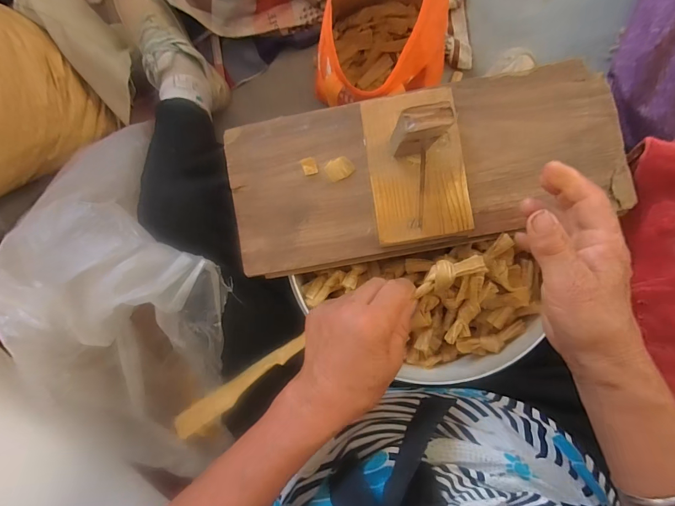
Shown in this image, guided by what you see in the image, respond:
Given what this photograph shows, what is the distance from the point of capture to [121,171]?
1.498ft

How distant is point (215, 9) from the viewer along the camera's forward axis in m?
0.61

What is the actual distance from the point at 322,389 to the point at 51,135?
2.183ft

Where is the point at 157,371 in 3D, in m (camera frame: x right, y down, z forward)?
(-0.257, 0.169, 0.526)

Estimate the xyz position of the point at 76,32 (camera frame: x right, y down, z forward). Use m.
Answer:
(-0.433, -0.366, 0.610)

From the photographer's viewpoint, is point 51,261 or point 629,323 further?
point 51,261

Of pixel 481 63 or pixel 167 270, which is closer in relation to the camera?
pixel 167 270

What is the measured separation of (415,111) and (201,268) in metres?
0.25

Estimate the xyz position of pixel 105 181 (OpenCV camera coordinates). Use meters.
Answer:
(-0.268, -0.082, 0.425)

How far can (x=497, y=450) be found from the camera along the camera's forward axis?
0.929 ft

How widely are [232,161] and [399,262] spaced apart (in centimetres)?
21.0

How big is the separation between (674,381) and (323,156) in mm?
386

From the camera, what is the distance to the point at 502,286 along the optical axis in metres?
0.39

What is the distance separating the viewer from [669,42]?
52.0 cm

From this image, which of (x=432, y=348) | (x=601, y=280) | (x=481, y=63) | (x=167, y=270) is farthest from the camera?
(x=481, y=63)

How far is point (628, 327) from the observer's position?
0.791ft

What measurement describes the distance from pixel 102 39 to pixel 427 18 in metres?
0.54

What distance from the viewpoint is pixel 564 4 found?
2.145 feet

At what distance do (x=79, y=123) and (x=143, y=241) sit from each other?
47.8 cm

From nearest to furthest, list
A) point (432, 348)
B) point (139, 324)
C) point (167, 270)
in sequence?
point (167, 270), point (432, 348), point (139, 324)

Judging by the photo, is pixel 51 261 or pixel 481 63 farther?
pixel 481 63

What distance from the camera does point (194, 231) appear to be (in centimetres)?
39.6

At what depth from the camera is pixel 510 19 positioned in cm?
67.5
